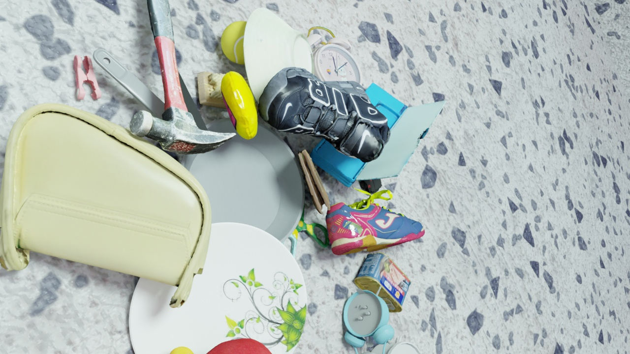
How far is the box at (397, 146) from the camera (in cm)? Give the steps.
Edges: (311, 156), (444, 101)
Physical size parallel to the image plane ≈ 26.2 cm
Size in the image = √((444 - 311)² + (156 - 101)²) = 144 px
Focal length ≈ 450 px
Depth = focal length × physical size / size in the image = 450 × 26.2 / 144 = 81.9 cm
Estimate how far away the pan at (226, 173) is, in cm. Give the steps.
Edges: (93, 58), (295, 157)
Physical size parallel to the image plane ≈ 31.3 cm
Size in the image = √((295 - 93)² + (157 - 58)²) = 225 px
Depth = focal length × physical size / size in the image = 450 × 31.3 / 225 = 62.6 cm
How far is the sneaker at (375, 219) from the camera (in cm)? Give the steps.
Edges: (331, 248), (421, 223)
Physical size parallel to the image plane ≈ 16.2 cm
Size in the image = √((421 - 331)² + (248 - 223)²) = 93 px
Depth = focal length × physical size / size in the image = 450 × 16.2 / 93 = 78.4 cm
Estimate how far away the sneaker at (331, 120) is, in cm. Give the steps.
Edges: (264, 88), (390, 135)
Physical size parallel to the image plane ≈ 20.0 cm
Size in the image = √((390 - 264)² + (135 - 88)²) = 134 px
Depth = focal length × physical size / size in the image = 450 × 20.0 / 134 = 67.2 cm
